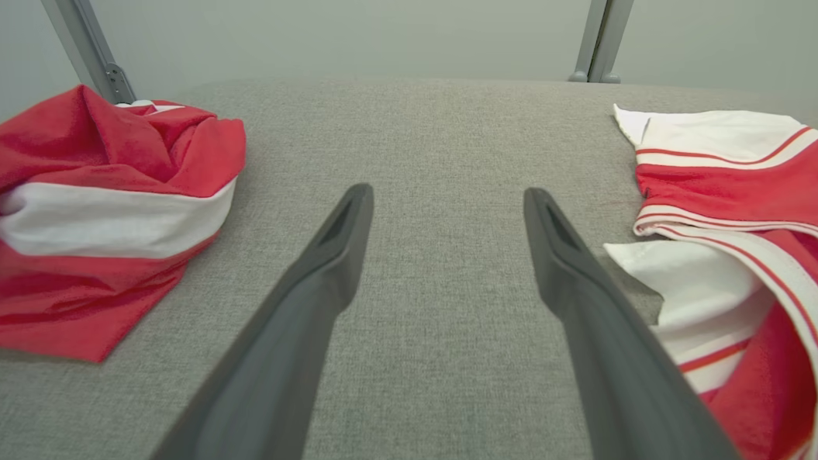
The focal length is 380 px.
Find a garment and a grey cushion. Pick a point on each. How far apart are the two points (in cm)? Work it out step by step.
Garment: pixel (86, 191), depth ≈ 15.6 cm
Grey cushion: pixel (448, 393), depth ≈ 15.9 cm
Difference in the image plane ≈ 17.6 cm
Depth difference = 15.9 − 15.6 = 0.3 cm
Total distance = √(difference in the image plane² + depth difference²) = √(17.6² + 0.3²) = 17.6 cm
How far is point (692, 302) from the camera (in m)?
0.169
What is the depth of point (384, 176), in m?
0.265
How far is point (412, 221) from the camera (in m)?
0.231
